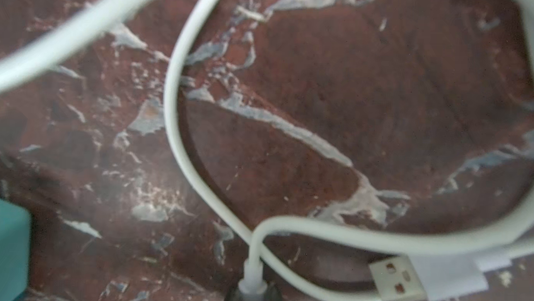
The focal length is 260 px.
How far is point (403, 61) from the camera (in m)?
0.07
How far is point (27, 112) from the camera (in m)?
0.09
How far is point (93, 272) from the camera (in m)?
0.10
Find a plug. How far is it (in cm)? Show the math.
Pixel: (397, 282)
Opposite edges: (377, 289), (417, 274)
Span in the image = √((417 - 377)² + (289 - 274)²) = 43 px
Actual span ≈ 1.3 cm
Distance from the camera = focal length · actual span / span in the image = 260 · 1.3 / 43 = 7.9 cm
